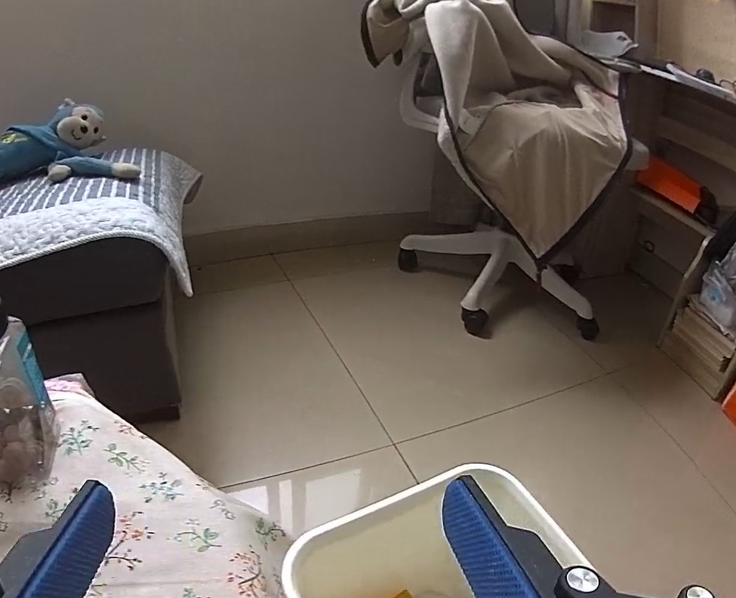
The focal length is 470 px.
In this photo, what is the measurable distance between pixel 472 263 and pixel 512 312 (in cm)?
22.4

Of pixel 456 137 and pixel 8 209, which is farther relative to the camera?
pixel 456 137

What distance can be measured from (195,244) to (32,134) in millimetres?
576

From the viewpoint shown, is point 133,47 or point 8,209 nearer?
point 8,209

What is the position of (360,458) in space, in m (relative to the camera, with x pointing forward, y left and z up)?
(0.715, 0.008, -0.253)

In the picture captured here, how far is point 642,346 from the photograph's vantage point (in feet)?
3.62

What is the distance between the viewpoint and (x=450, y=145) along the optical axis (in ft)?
2.59

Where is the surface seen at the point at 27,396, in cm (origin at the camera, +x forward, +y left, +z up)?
(30.3, 27.8, -7.4)

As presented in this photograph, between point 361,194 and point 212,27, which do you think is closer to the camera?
point 212,27

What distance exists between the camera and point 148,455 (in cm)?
37.6

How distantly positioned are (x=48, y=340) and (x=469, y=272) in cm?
106.1

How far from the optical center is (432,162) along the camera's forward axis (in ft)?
4.65

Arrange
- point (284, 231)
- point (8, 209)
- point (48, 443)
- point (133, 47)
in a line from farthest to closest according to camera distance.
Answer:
point (284, 231), point (133, 47), point (8, 209), point (48, 443)

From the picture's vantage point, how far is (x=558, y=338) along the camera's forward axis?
1.08 metres

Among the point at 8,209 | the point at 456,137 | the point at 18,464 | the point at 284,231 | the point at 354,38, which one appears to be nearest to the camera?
the point at 18,464

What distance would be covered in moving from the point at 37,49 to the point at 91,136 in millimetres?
366

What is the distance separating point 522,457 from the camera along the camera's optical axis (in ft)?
2.46

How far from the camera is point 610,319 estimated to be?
3.934 ft

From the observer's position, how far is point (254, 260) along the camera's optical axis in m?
1.28

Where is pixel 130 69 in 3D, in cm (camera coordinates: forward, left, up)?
(91.5, 53.0, 57.6)

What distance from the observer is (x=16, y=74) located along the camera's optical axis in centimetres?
77.5

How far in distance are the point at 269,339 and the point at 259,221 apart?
1.433ft

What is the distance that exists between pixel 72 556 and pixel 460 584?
1.614ft
